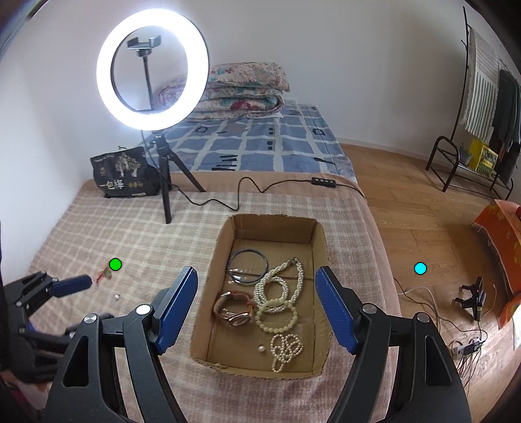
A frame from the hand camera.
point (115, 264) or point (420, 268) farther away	point (420, 268)
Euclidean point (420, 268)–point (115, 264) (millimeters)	1089
